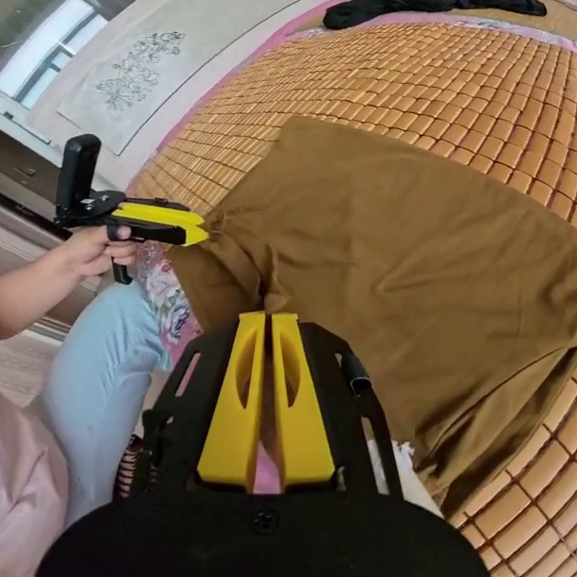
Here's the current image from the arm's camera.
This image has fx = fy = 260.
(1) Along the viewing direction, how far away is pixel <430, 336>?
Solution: Somewhere near 18 cm.
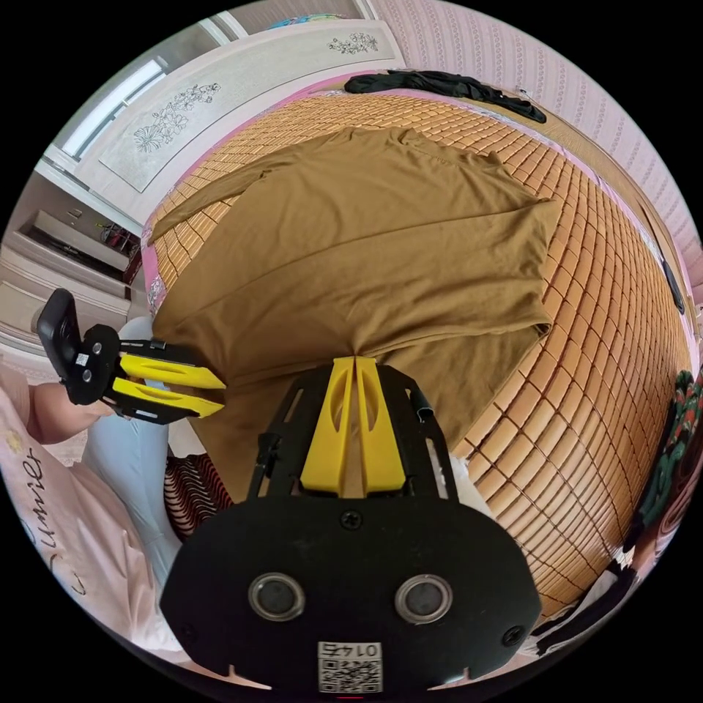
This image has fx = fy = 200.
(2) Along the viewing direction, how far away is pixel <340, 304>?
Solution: Somewhere near 19 cm.
